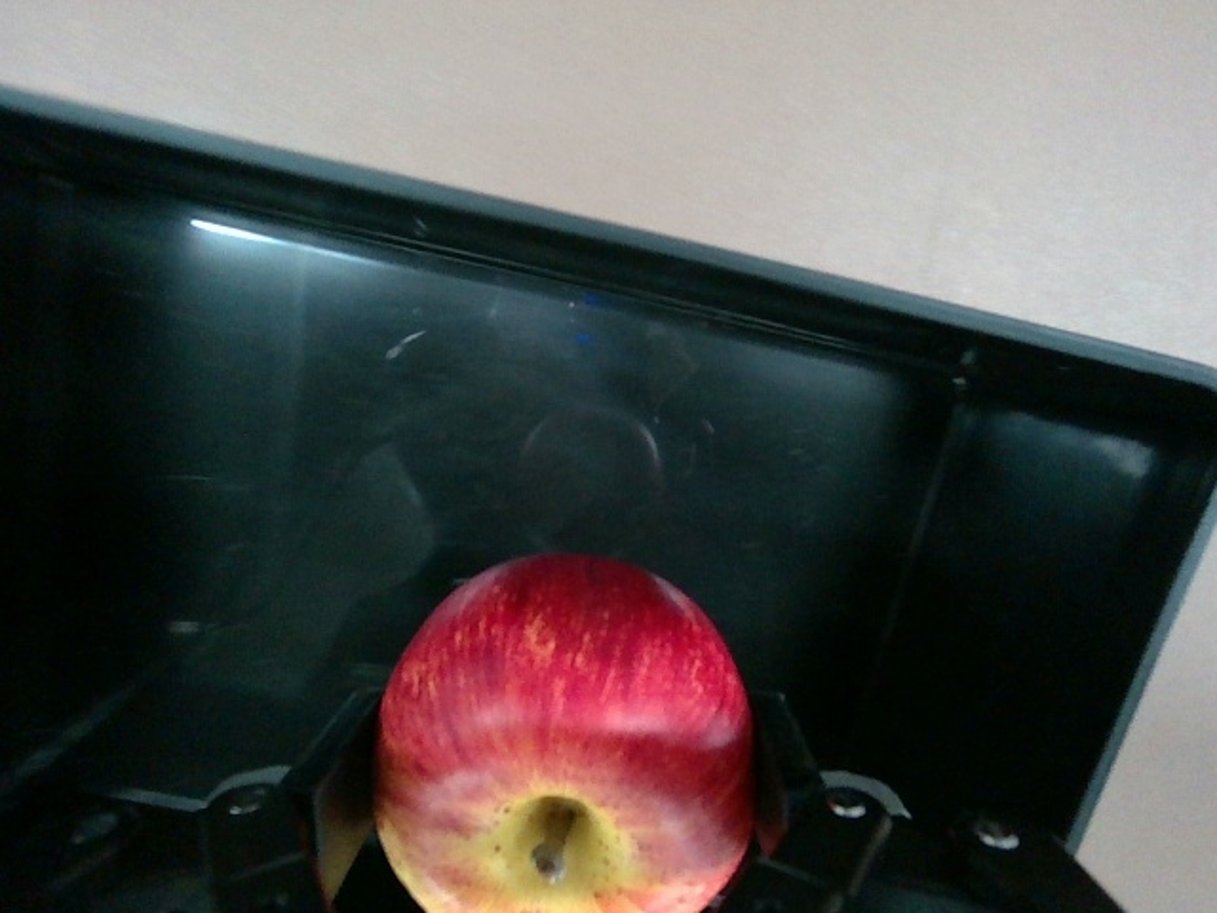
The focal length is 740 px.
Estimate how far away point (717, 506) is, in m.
0.249
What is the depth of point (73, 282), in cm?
23.2
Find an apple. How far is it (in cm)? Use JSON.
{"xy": [560, 733], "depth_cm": 11.7}
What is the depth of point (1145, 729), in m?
0.271
